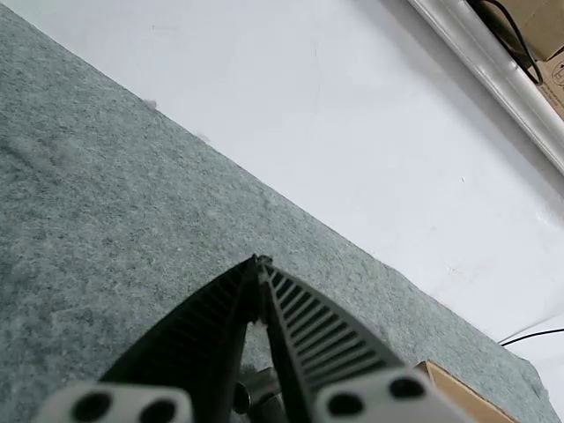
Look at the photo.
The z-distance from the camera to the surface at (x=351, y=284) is 44.7 cm.
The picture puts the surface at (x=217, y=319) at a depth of 10.4 cm.
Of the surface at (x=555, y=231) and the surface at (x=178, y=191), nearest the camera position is the surface at (x=178, y=191).
